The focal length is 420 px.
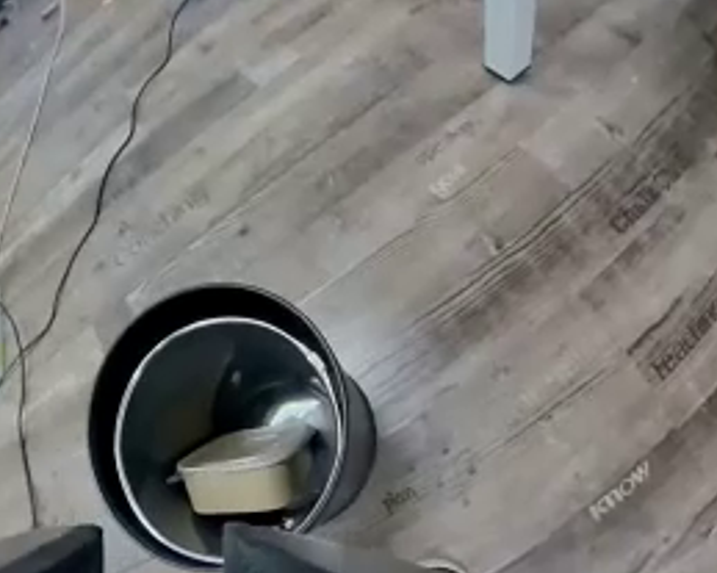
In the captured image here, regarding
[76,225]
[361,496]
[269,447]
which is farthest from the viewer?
[76,225]

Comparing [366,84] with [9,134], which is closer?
[366,84]

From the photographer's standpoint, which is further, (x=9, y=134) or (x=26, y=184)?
(x=9, y=134)

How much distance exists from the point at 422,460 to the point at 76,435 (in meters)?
0.54

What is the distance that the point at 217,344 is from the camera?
386 millimetres

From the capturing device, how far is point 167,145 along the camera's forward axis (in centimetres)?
76.8

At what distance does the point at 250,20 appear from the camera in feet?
2.88

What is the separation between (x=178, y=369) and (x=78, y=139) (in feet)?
2.61

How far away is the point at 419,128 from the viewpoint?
2.279 feet

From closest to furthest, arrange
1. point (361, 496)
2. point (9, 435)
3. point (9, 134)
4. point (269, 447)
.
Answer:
point (269, 447)
point (361, 496)
point (9, 435)
point (9, 134)

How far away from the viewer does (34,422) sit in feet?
1.90

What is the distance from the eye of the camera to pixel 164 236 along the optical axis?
0.68 metres

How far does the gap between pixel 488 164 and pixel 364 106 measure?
222mm

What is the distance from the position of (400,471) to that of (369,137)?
0.49 metres

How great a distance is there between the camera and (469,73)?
0.73m

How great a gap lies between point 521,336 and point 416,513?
246 mm

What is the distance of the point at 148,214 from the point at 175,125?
210 millimetres

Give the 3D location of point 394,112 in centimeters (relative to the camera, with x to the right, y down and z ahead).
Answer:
(7.0, -27.9, 71.4)

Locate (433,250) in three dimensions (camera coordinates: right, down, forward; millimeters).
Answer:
(101, -48, 618)

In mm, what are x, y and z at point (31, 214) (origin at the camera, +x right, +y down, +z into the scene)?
(-729, -192, 777)

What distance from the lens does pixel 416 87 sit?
72.8cm

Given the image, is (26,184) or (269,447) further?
(26,184)

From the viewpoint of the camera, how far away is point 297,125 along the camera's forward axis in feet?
2.40
